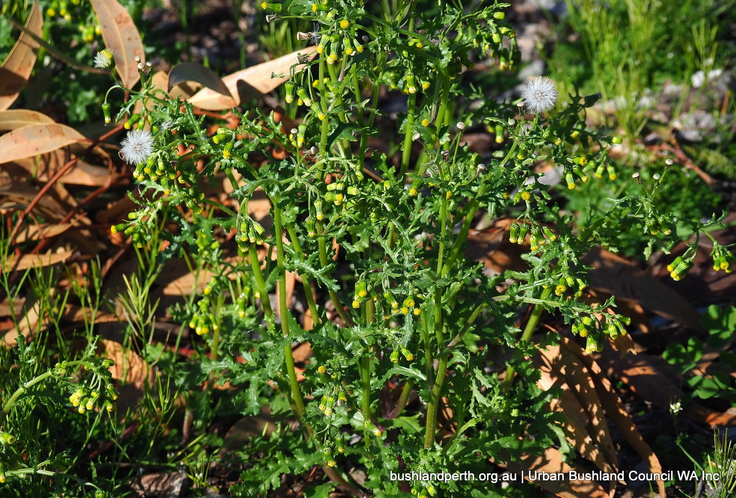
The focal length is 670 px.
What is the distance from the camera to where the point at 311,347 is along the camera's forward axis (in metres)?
2.49

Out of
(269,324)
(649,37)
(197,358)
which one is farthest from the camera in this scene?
(649,37)

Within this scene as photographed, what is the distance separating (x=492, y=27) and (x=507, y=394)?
1.27 metres

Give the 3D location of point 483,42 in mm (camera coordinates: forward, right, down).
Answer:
(2223, 385, -687)

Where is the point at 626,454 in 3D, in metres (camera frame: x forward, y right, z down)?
(2.94, 1.14, 0.90)

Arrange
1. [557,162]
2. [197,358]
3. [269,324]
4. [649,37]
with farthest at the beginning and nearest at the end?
[649,37], [197,358], [269,324], [557,162]

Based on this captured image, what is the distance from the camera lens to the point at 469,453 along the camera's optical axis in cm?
245

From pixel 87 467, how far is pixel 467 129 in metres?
3.19

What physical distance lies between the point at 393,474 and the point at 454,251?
32.2 inches

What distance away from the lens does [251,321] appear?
8.48ft

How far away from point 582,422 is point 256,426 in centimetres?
140

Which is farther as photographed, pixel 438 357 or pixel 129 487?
pixel 129 487

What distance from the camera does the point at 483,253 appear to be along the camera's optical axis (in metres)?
3.35

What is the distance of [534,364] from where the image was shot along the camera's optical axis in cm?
285

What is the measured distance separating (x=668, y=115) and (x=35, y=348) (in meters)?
4.28

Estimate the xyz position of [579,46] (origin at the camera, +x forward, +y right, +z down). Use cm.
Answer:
(545, 173, -166)

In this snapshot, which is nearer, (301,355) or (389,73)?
(389,73)

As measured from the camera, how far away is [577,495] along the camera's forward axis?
2.59 meters

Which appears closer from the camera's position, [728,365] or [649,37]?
[728,365]

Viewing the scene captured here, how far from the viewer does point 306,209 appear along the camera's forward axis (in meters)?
2.43

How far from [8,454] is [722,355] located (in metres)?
2.92

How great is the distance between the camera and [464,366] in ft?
7.98

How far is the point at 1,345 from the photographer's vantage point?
2938 mm
